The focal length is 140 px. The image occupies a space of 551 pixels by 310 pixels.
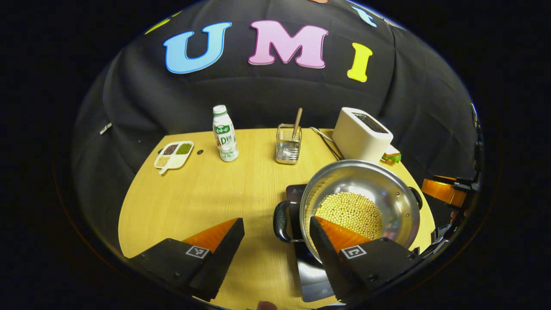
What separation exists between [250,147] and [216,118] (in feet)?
0.669

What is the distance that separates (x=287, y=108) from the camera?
63.8 cm

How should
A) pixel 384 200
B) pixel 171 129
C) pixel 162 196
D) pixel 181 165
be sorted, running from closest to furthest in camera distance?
pixel 384 200 < pixel 162 196 < pixel 181 165 < pixel 171 129

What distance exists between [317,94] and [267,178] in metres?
0.522

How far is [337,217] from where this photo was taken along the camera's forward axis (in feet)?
0.820

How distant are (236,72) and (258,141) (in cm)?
37.4

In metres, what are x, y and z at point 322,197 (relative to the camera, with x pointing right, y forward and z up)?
(0.105, 0.280, -0.098)

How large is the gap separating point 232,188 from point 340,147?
419 mm

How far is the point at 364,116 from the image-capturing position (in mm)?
428

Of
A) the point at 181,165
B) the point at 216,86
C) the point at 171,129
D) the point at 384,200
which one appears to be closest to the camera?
the point at 384,200

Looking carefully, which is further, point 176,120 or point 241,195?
point 176,120

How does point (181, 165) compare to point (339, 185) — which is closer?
point (339, 185)

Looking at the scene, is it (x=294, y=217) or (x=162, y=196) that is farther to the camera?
(x=162, y=196)

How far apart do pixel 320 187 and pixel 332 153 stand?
274 mm

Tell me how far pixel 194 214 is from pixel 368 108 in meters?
1.027

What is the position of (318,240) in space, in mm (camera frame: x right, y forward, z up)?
(40, 101, -86)

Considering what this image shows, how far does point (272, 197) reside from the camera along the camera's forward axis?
0.352m

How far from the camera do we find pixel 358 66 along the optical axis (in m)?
0.462

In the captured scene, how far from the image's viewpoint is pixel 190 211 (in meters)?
0.297

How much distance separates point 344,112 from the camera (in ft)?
1.429

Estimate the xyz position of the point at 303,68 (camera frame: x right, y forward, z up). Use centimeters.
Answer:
(12.8, 49.2, 46.1)

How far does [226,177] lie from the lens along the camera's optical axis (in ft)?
1.319

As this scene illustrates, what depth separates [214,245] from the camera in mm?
79
